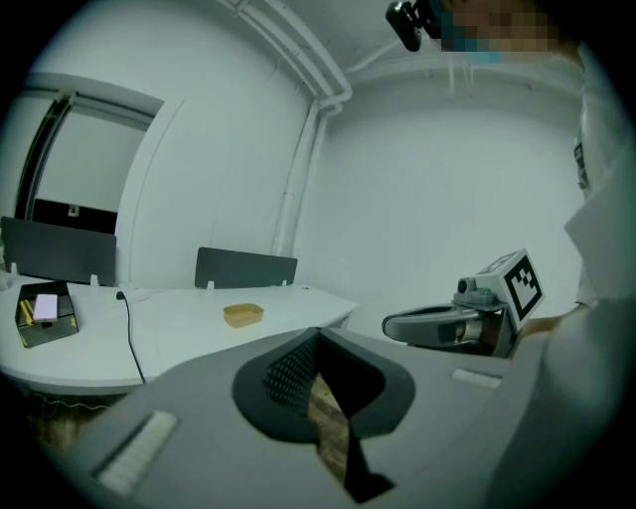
The photo places pixel (x=425, y=274) at a depth of 937 millimetres.
The camera sees pixel (x=209, y=267) at a depth of 748 millimetres.
The distance between the lens and pixel (x=385, y=158) is 1161 millimetres.
Of pixel (x=346, y=214) and pixel (x=255, y=208), the lower depth value goes to pixel (x=255, y=208).
